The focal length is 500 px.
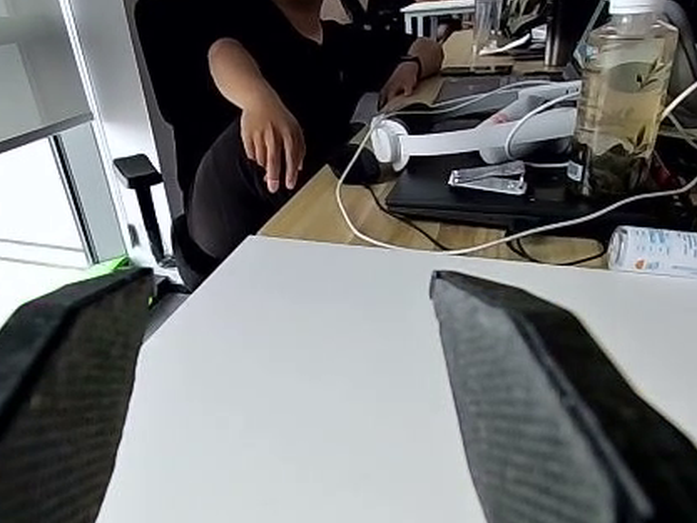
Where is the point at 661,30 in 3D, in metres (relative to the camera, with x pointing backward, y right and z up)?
(-0.480, 0.271, 0.201)

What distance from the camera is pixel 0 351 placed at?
61 millimetres

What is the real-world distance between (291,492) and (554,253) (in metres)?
0.356

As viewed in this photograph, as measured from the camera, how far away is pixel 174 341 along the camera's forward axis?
407 millimetres

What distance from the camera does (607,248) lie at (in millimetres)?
505

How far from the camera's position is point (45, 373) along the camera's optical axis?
0.195 feet

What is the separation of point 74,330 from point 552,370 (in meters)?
0.061

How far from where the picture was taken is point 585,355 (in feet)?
0.214

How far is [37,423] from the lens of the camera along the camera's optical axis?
0.058 m

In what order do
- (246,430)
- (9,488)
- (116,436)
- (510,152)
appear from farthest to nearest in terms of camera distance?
(510,152)
(246,430)
(116,436)
(9,488)

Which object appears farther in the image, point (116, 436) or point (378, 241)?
point (378, 241)

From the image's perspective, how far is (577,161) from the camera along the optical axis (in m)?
0.551

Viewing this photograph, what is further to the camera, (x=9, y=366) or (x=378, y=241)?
(x=378, y=241)

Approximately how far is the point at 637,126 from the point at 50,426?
56.4 centimetres

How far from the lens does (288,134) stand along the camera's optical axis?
0.810 metres

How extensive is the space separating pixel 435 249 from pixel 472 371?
46.5 centimetres

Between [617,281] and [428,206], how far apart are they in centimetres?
21.1

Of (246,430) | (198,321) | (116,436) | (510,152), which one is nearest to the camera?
(116,436)

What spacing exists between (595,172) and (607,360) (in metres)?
0.524

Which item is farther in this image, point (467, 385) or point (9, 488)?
point (467, 385)

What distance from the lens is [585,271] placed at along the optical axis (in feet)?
1.556

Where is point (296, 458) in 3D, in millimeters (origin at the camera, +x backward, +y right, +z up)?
(-296, -31, -117)

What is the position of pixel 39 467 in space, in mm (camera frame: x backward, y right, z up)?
(-58, -38, -25)
